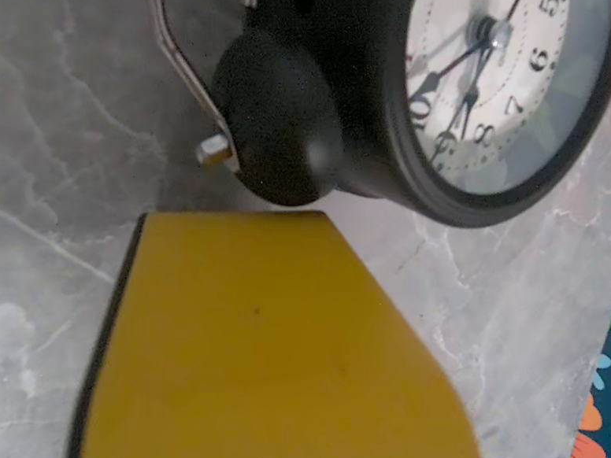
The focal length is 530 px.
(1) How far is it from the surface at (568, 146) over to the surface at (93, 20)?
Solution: approx. 11.6 cm
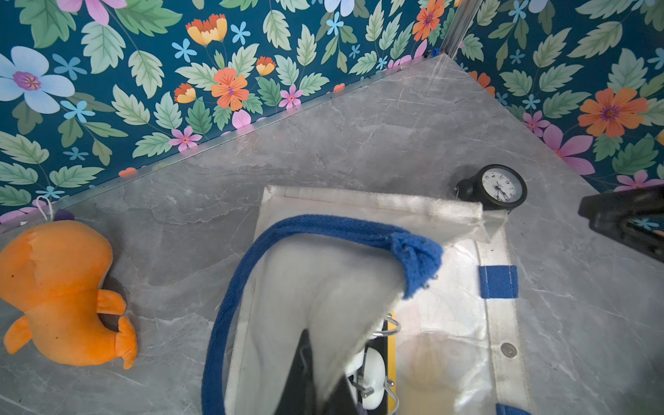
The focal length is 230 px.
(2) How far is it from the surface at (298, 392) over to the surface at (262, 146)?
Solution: approx. 47.4 cm
